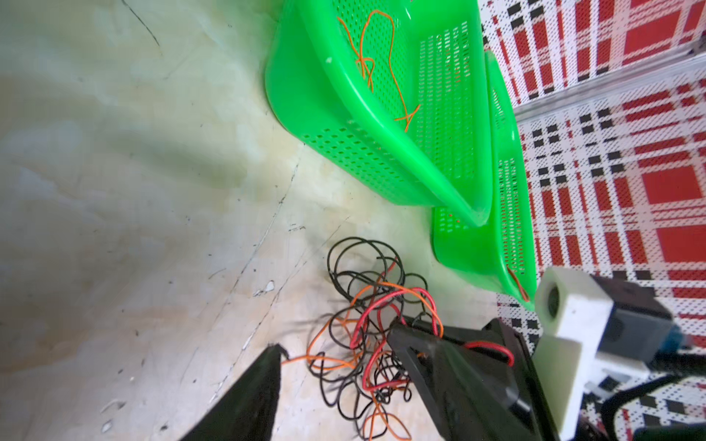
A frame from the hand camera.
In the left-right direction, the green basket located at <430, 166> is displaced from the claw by 0.05m right.
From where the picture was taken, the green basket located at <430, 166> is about 0.15m away.
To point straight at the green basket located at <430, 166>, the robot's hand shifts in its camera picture up.
